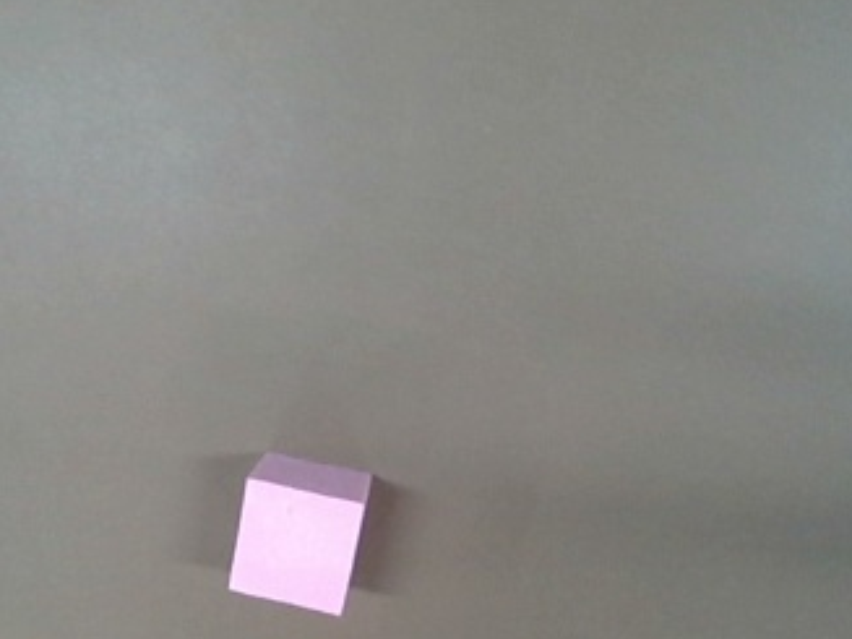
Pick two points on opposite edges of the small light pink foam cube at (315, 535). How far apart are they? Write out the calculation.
Actual size ≈ 5.9 cm
Edge pixels: (241, 520), (356, 544)
Size in the image = √((356 - 241)² + (544 - 520)²) = 117 px
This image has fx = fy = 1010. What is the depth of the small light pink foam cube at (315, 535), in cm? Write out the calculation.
Depth = focal length × actual size / size in the image = 1010 × 5.9 / 117 = 50.9 cm
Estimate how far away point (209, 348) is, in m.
0.560
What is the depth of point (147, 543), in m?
0.591
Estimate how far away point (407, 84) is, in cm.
51.5
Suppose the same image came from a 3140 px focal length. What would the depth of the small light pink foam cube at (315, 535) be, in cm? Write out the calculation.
Depth = focal length × actual size / size in the image = 3140 × 5.9 / 117 = 158.3 cm
